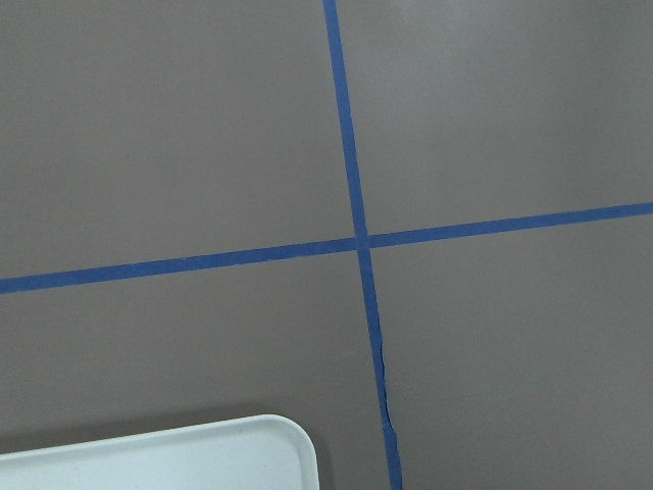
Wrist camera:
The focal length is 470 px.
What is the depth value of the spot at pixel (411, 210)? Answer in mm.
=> Roughly 374 mm.
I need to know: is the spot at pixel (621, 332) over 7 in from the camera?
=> Yes.
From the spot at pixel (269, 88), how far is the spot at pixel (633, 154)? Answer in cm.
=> Roughly 31.7 cm.
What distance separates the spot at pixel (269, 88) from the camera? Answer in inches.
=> Roughly 14.4 in.
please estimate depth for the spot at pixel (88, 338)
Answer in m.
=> Roughly 0.327 m.
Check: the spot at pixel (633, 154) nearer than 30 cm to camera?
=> No.
